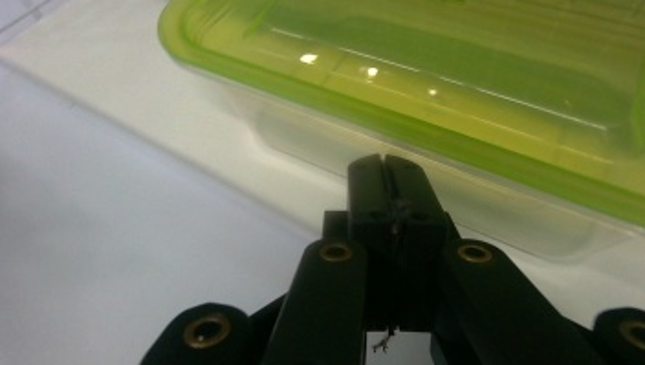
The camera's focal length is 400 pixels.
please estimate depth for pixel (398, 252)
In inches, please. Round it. About 3 inches
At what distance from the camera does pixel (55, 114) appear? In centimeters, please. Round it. About 19 centimeters
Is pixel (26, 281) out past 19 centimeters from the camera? No
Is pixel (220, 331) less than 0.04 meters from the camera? No
